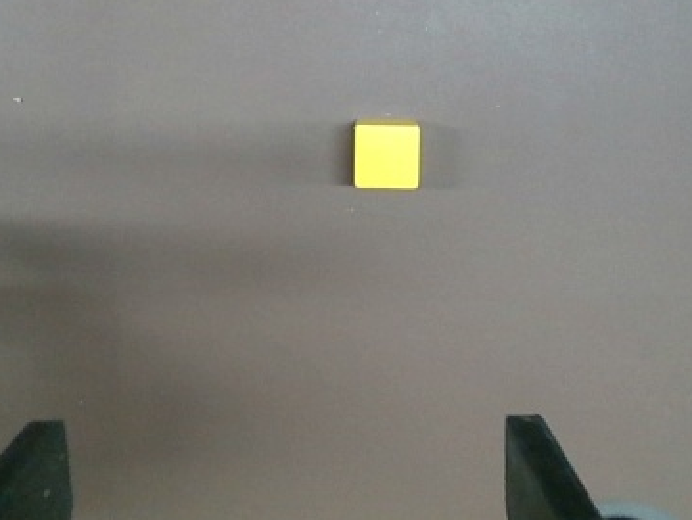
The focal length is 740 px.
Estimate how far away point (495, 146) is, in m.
0.615
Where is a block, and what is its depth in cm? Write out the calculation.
Position in the image: (384, 142)
Endpoints: (386, 119), (386, 189)
Span in pixels = 189 - 119 = 70 px
Actual span: about 5.4 cm
Distance = focal length * actual span / span in pixels = 740 * 5.4 / 70 = 57.1 cm
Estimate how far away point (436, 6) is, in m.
0.602
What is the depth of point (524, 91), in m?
0.608
